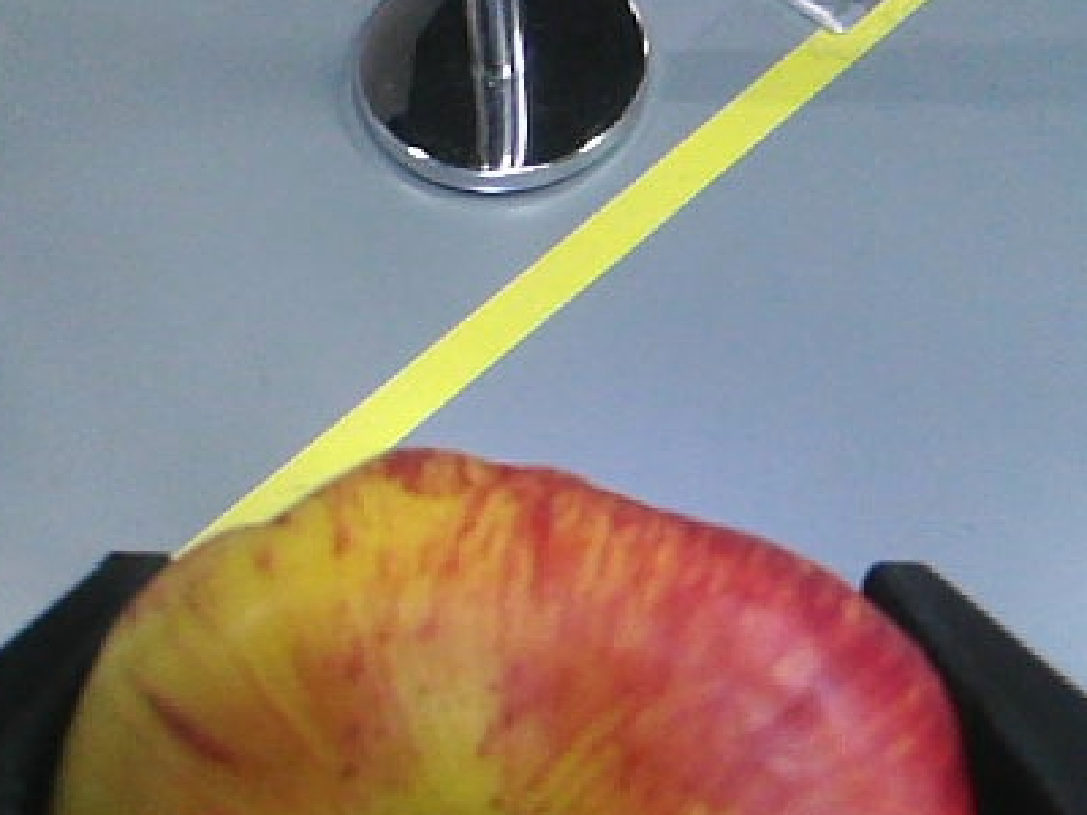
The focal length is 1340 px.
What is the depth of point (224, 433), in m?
1.246
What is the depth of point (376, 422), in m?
1.246
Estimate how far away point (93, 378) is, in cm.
128.0
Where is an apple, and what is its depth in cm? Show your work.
Location: (463, 737)
Edge pixels: (69, 733), (957, 733)
Size in the image = 957 - 69 = 888 px
Physical size ≈ 6.3 cm
Depth = focal length · physical size / size in the image = 1340 · 6.3 / 888 = 9.5 cm
